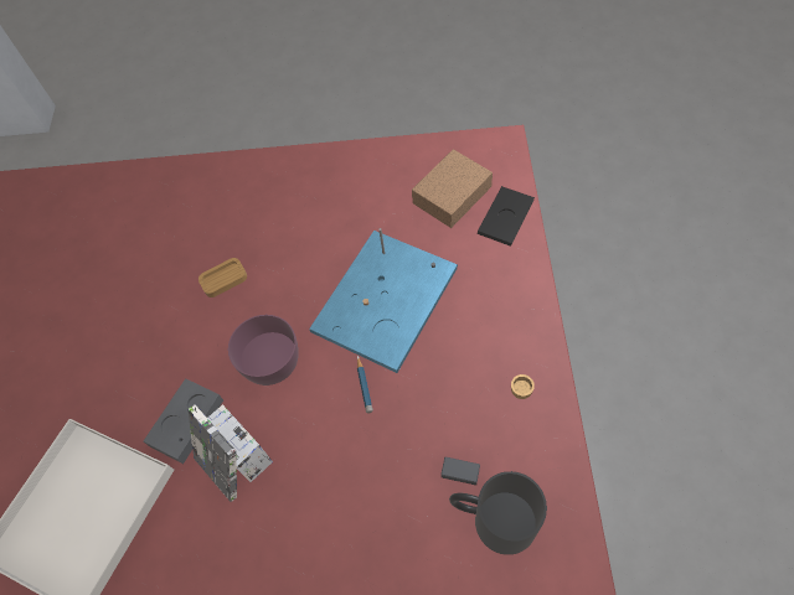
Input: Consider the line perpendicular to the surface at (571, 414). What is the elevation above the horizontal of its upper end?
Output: 90°
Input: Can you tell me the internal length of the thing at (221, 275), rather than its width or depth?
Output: 6.3 cm
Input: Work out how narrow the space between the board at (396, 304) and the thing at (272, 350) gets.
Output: 2.7 cm
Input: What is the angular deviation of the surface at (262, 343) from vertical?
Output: 90°
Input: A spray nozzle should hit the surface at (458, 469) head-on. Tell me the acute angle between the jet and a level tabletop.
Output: 90°
